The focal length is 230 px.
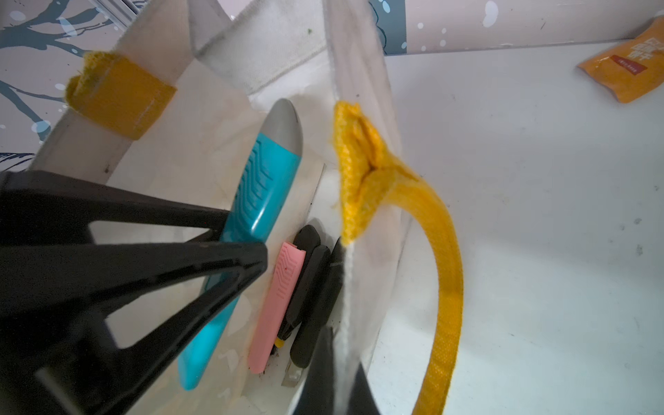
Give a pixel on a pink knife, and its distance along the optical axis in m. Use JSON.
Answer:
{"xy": [276, 306], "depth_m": 0.250}

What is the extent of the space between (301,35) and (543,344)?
0.289 m

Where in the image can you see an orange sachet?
(625, 72)

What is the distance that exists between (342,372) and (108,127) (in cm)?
15.3

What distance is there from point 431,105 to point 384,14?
180 mm

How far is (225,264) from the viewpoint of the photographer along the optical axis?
0.297ft

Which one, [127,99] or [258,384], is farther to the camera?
[258,384]

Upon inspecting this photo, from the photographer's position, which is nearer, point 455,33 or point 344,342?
point 344,342

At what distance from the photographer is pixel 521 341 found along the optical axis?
208 mm

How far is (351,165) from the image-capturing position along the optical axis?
0.227 ft

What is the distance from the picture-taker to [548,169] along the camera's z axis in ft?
0.804

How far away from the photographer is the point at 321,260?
0.261 metres

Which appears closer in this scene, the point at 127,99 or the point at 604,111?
the point at 127,99

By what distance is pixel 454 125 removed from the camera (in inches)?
11.75

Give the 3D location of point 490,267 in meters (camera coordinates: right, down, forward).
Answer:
(0.160, 0.058, 0.235)

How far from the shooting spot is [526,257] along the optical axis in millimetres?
227

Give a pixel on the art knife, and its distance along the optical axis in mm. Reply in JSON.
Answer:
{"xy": [258, 201], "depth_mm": 103}

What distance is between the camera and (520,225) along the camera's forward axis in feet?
0.779

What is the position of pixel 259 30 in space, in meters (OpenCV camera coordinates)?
(-0.034, -0.075, 0.107)

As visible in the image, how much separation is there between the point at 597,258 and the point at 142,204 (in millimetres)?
339
